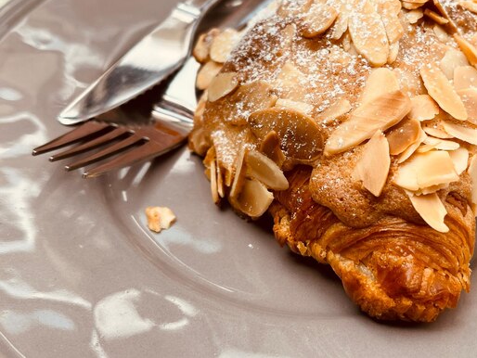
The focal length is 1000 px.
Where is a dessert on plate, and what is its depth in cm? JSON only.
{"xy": [365, 127], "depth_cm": 25.2}
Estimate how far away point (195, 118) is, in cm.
29.1
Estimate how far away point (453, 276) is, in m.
0.246
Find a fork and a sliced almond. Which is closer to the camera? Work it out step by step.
Fork: pixel (136, 135), depth ≈ 28.4 cm
Sliced almond: pixel (368, 121), depth ≈ 25.2 cm
Comparison: 25.2 < 28.4
Answer: sliced almond
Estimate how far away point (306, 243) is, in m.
0.258
